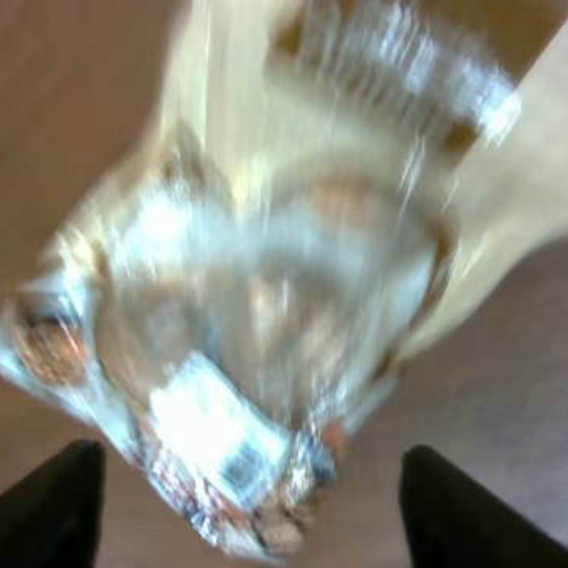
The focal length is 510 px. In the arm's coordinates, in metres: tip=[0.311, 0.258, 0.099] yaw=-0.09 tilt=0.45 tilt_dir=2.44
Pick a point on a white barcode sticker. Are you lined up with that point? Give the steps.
White barcode sticker: at (231, 444)
Spot straight below the gripper: (350, 343)
Gap right in the image: about -0.041 m
Gap up in the image: about -0.042 m
Image right, in the arm's axes = (cos(yaw), sin(yaw)) = (cos(-0.09), sin(-0.09)) = (0.996, -0.090)
Image up, in the arm's axes = (-sin(yaw), cos(yaw)) = (0.090, 0.996)
Move = gap right * image right + gap up * image up = -0.041 * (0.996, -0.090) + (-0.042) * (0.090, 0.996) = (-0.045, -0.038) m
Target = tip + move = (0.311, 0.258) + (-0.045, -0.038) = (0.266, 0.220) m
Length of the move = sqrt((-0.045)^2 + (-0.038)^2) = 0.059 m
Lined up (within 0.02 m)? 0.059 >= 0.02, so no
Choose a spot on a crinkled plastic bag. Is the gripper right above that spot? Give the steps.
Crinkled plastic bag: at (349, 174)
Spot straight below the gripper: (350, 343)
Gap right in the image: about -0.003 m
Gap up in the image: about 0.056 m
Image right, in the arm's axes = (cos(yaw), sin(yaw)) = (cos(-0.09), sin(-0.09)) = (0.996, -0.090)
Image up, in the arm's axes = (-sin(yaw), cos(yaw)) = (0.090, 0.996)
Move = gap right * image right + gap up * image up = -0.003 * (0.996, -0.090) + 0.056 * (0.090, 0.996) = (0.002, 0.056) m
Target = tip + move = (0.311, 0.258) + (0.002, 0.056) = (0.313, 0.314) m
Length of the move = sqrt(0.002^2 + 0.056^2) = 0.056 m
Lined up (within 0.02 m)? 0.056 >= 0.02, so no
